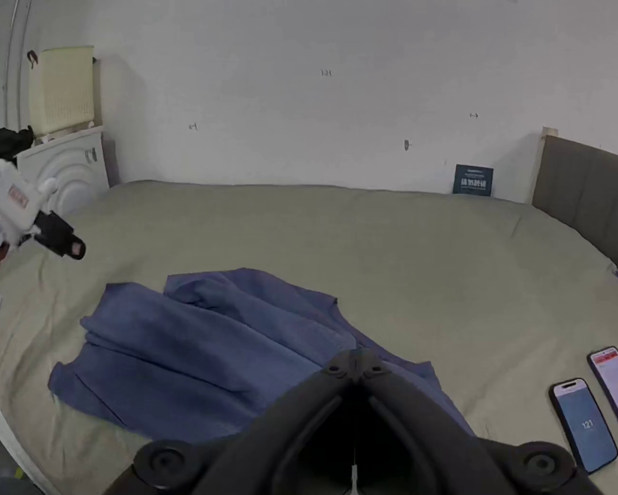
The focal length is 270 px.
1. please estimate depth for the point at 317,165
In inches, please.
Close to 44.0 inches.
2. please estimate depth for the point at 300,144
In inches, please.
Close to 42.9 inches.
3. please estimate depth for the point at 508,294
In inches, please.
Close to 16.4 inches.
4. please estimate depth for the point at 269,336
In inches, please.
Close to 14.2 inches.
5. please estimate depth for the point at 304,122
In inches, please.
Close to 41.0 inches.
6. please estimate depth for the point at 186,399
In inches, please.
Close to 10.8 inches.
